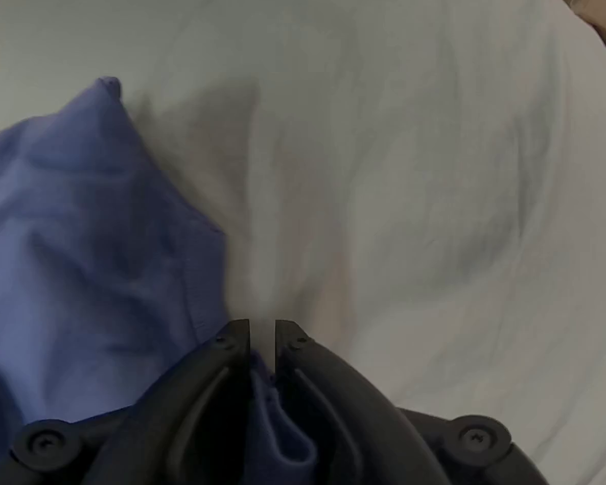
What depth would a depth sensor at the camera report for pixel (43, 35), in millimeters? ~167mm
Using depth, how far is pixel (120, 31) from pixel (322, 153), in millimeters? ~198mm
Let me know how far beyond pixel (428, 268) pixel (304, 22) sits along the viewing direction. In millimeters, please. ~22mm
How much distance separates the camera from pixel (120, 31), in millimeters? ~158mm
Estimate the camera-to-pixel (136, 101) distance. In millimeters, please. ~146mm
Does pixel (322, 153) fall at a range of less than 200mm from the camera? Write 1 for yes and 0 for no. 1
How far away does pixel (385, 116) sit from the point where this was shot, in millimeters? ~143mm
